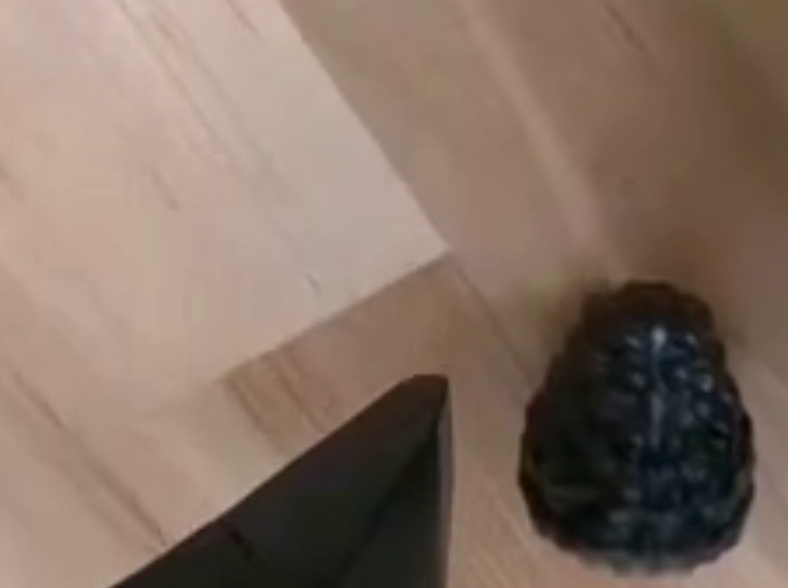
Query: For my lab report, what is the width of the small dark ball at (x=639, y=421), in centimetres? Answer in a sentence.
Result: The real width of the small dark ball at (x=639, y=421) is roughly 2.2cm.
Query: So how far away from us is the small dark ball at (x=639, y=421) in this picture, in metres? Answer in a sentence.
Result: The small dark ball at (x=639, y=421) lies at roughly 0.108m from the camera.
